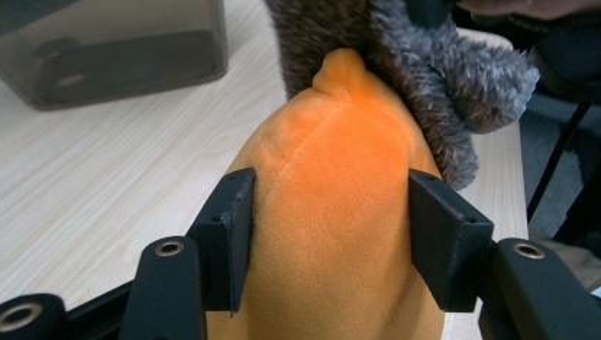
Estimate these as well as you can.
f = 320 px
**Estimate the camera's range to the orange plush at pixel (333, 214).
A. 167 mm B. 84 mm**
B

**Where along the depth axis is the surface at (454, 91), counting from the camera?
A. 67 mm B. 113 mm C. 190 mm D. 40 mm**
B

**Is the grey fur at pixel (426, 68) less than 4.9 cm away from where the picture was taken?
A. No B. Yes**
A

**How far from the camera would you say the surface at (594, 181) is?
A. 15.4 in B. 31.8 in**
A

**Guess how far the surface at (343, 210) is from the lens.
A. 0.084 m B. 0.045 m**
A

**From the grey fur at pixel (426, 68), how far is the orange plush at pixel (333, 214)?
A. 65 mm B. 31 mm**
A

